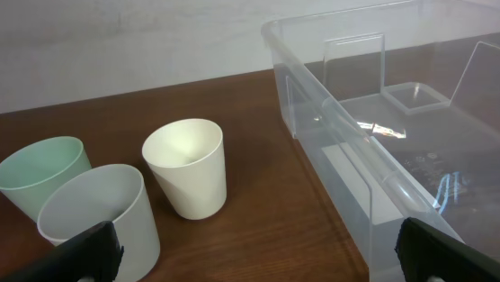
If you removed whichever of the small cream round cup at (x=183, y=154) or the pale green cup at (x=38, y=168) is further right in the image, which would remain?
The pale green cup
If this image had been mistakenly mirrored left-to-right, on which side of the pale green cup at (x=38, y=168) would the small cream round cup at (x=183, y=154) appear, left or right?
Left
